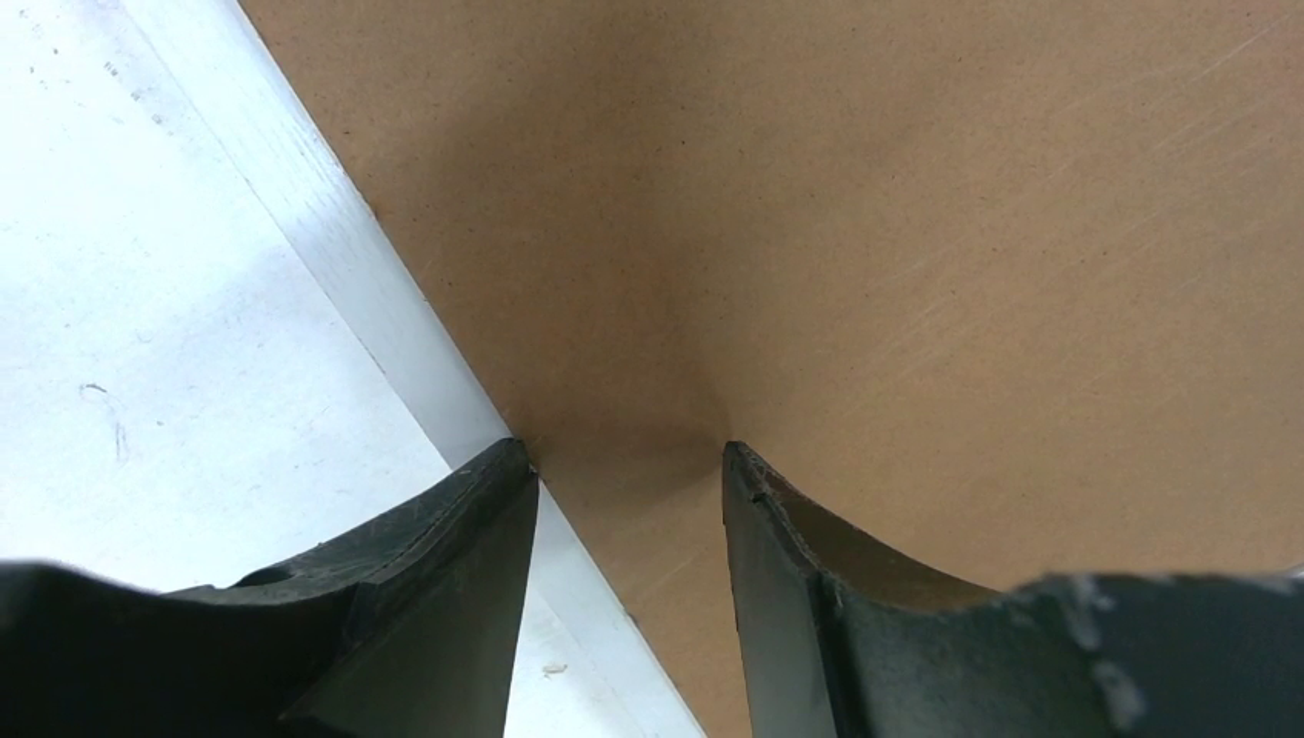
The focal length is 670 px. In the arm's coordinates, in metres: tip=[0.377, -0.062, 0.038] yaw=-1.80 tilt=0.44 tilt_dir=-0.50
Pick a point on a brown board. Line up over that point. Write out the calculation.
Brown board: at (884, 237)
Where the gripper would land: (625, 451)
Error right in the picture ≈ 0.054 m
Error up in the picture ≈ 0.047 m
Picture right, in the arm's axes = (cos(yaw), sin(yaw)) = (cos(-1.80), sin(-1.80)) = (-0.227, -0.974)
Picture up, in the arm's axes = (-sin(yaw), cos(yaw)) = (0.974, -0.227)
Move = error right · picture right + error up · picture up = 0.054 · (-0.227, -0.974) + 0.047 · (0.974, -0.227) = (0.034, -0.063) m
Target = tip + move = (0.377, -0.062) + (0.034, -0.063) = (0.411, -0.125) m
Length of the move = √(0.034² + (-0.063)²) = 0.072 m
Lined up before the move (within 0.02 m)? 0.072 ≥ 0.02, so no
